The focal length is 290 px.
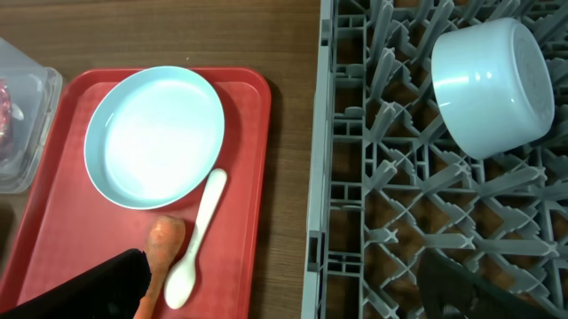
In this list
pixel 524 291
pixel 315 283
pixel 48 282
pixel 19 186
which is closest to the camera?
pixel 315 283

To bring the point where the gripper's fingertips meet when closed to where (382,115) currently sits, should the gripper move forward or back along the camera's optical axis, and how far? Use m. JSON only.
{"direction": "forward", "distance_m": 0.150}

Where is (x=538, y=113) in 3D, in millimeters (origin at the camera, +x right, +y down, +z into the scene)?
(187, -33, 207)

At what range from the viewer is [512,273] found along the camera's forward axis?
256 millimetres

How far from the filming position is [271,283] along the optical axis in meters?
0.302

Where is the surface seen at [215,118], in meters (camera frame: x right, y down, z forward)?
(-0.081, -0.050, 0.354)

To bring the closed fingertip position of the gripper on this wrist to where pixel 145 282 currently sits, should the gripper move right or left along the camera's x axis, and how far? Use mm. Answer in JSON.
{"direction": "left", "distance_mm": 45}

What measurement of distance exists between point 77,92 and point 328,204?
38.3cm

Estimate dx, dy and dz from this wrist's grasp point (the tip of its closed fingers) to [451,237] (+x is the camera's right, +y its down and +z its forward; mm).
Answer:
(132, 27, 127)

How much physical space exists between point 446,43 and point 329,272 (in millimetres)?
226

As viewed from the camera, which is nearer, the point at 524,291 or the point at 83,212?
the point at 524,291

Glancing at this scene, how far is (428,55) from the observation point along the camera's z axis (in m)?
0.320

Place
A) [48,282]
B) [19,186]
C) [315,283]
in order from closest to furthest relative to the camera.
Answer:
[315,283]
[48,282]
[19,186]

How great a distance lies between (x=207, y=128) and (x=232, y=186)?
0.080 meters

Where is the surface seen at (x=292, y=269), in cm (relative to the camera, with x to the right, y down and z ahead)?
(1.2, 11.7, 30.2)

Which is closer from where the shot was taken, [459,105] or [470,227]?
[459,105]

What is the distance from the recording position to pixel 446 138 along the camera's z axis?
0.973 ft

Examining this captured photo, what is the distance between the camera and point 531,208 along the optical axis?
0.886 ft

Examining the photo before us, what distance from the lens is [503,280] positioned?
267mm

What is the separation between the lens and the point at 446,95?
0.220m

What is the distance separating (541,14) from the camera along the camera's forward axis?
317 millimetres

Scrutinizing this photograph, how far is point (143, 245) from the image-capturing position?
0.332 meters

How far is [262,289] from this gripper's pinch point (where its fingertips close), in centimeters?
23.2

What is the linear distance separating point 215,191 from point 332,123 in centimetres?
15.2

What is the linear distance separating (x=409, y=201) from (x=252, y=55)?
0.265 meters

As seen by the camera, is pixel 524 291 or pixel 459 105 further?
pixel 524 291

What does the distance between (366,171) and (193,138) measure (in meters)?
0.208
